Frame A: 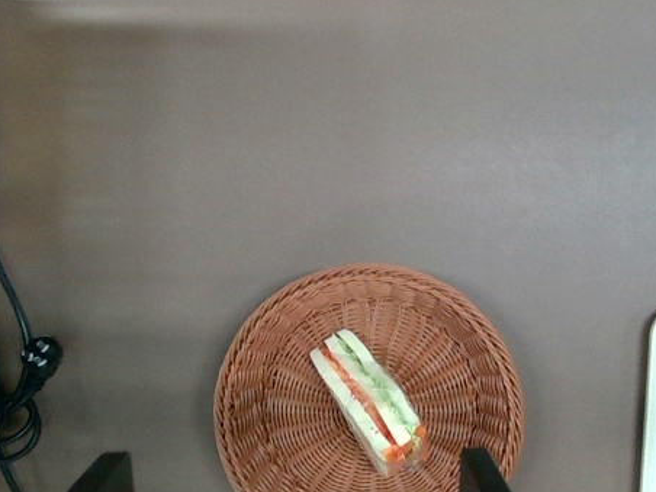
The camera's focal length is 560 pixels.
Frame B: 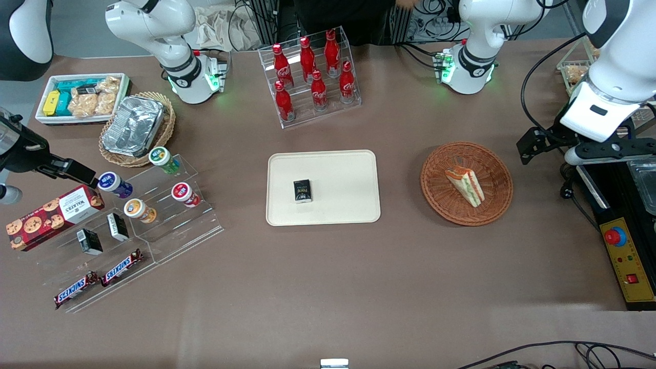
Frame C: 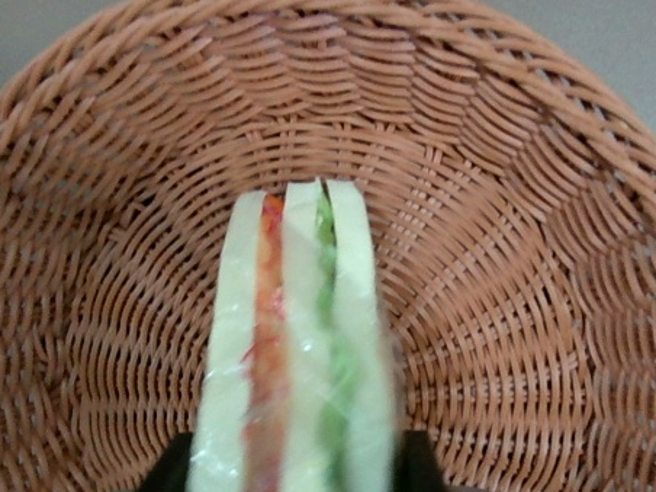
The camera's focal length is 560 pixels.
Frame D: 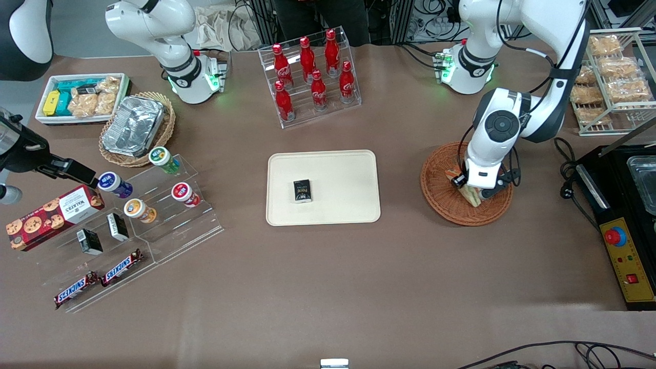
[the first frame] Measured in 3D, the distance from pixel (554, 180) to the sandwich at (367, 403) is 0.290 m.
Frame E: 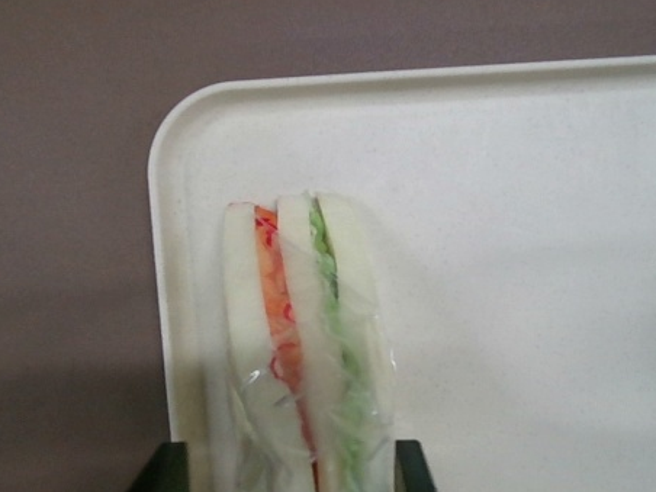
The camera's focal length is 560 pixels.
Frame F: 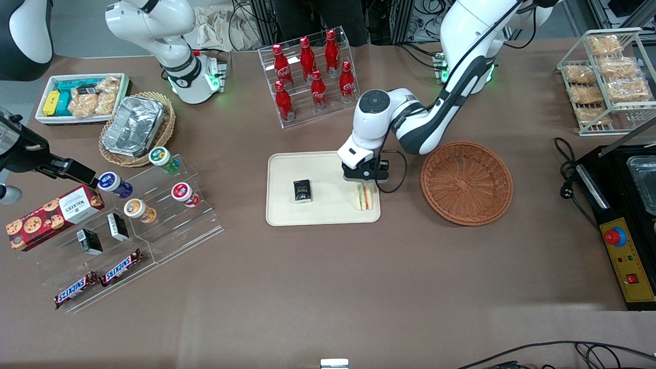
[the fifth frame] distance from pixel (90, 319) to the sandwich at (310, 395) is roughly 0.119 m
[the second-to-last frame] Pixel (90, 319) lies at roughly 0.230 m from the camera.
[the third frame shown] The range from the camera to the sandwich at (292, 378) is 0.141 m.
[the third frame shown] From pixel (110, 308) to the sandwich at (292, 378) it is 0.131 m.
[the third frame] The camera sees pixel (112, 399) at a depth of 0.246 m.
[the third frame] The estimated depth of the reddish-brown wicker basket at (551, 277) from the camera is 0.206 m.
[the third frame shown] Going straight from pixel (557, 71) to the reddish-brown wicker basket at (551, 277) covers 0.079 m.
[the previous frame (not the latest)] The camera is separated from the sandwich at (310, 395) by 0.152 m.
